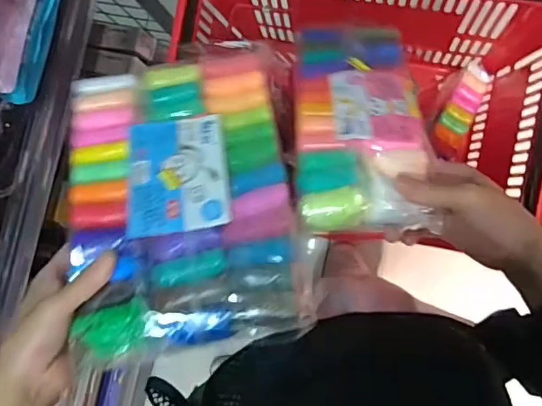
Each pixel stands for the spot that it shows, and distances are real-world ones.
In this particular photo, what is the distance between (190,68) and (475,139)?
1.698ft

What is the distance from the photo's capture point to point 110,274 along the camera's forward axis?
40.8cm

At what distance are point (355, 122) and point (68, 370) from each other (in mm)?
314

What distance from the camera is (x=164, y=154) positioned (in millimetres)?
448

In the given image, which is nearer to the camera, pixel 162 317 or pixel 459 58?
pixel 162 317

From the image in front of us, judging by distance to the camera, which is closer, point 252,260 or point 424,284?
point 252,260

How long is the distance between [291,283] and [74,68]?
1.625 feet

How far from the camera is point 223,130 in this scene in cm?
46.1

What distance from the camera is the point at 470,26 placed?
70.8cm

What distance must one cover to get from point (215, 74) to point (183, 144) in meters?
0.091

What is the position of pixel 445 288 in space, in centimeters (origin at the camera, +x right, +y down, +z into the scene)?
(39.2, 19.2, 117.2)

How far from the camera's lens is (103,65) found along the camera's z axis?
3.050ft

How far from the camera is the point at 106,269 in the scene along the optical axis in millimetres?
407

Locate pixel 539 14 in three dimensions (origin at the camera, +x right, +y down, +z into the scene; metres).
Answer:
(0.387, -0.272, 0.755)

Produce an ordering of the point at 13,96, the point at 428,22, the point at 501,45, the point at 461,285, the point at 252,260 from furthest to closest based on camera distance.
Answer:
1. the point at 461,285
2. the point at 501,45
3. the point at 428,22
4. the point at 13,96
5. the point at 252,260

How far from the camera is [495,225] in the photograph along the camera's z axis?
416 millimetres

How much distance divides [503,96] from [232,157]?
0.496 meters

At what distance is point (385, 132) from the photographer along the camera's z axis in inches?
18.17

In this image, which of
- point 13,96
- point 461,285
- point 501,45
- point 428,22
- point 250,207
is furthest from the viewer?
point 461,285

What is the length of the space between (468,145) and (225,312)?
23.99 inches

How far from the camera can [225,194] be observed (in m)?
0.424

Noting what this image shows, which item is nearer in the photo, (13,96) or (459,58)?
(13,96)

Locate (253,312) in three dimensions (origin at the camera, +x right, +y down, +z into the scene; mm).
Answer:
(-13, 80, 384)
